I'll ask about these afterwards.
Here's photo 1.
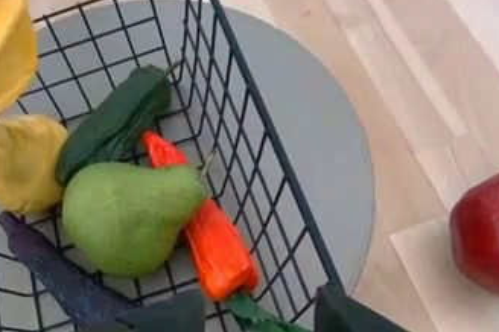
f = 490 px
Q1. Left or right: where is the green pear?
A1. Left

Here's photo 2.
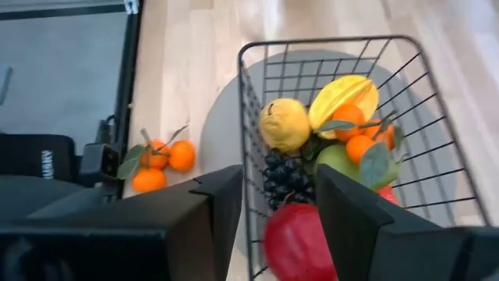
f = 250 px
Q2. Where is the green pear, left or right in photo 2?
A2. Right

